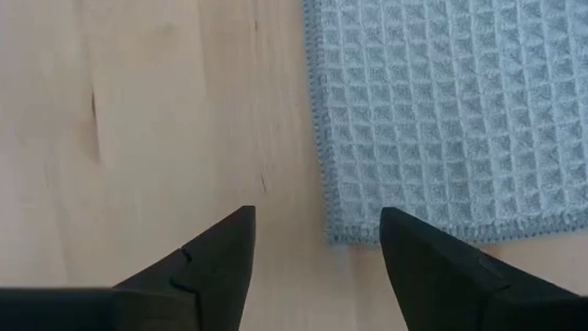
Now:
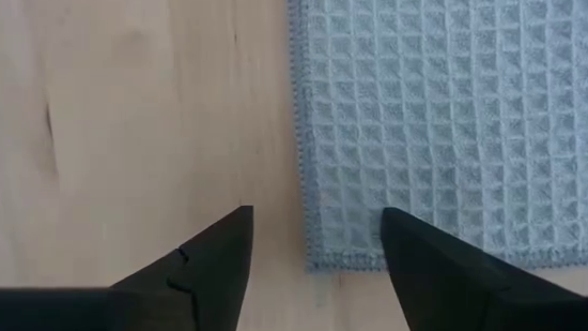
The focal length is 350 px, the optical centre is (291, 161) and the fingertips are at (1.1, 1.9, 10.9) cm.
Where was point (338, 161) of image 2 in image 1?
[352, 140]
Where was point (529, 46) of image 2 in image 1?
[526, 22]
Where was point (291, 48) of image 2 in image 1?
[306, 40]
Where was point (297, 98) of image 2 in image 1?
[313, 84]
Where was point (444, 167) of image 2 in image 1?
[452, 141]
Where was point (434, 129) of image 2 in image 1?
[441, 106]
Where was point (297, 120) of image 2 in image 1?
[314, 104]
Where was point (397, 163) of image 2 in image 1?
[407, 139]
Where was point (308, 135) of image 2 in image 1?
[324, 117]
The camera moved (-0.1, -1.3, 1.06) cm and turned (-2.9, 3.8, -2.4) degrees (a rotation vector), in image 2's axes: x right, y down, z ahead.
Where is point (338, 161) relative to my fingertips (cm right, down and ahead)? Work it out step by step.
Match in image 1: (352, 140)
Lens distortion: small
With the camera's turn undone = (352, 140) rotated by (2.9, -3.8, 2.4) degrees = (330, 125)
Disparity in y = 125 - 161 = -36 px
Pixels from centre = 125 - 161 = -36 px
Depth = (focal length × move down - pixels from centre × move ahead) / disparity = (350 × (-1.3) - (-36) × 1.06) / (-36) = (-455 - (-38.16)) / (-36) = -416.84 / (-36) = 11.6 cm
Right of the camera = (x - centre x) × depth / focal length = (338 - 291) × 11.6 / 350 = 1.6 cm
Down from the camera = (y - centre y) × depth / focal length = (161 - 161) × 11.6 / 350 = 0.0 cm
From the fingertips = (right, down, depth) - fingertips = (1.6, 0.0, 11.6) - (1.1, 1.9, 10.9) = (0.5, -1.9, 0.7) cm
Between the fingers? maybe
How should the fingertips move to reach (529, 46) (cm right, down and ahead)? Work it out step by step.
Match in image 1: (526, 22)
Lens distortion: small
With the camera's turn undone = (526, 22) rotated by (2.9, -3.8, 2.4) degrees = (504, 17)
Disparity in y = 17 - 46 = -29 px
Pixels from centre = 17 - 161 = -144 px
Depth = (focal length × move down - pixels from centre × move ahead) / disparity = (350 × (-1.3) - (-144) × 1.06) / (-29) = (-455 - (-152.64)) / (-29) = -302.36 / (-29) = 10.4 cm
Right of the camera ≈ 7.2 cm
Down from the camera ≈ -3.5 cm
From the fingertips = (right, down, depth) - fingertips = (7.2, -3.5, 10.4) - (1.1, 1.9, 10.9) = (6.1, -5.4, -0.5) cm
Between the fingers? no
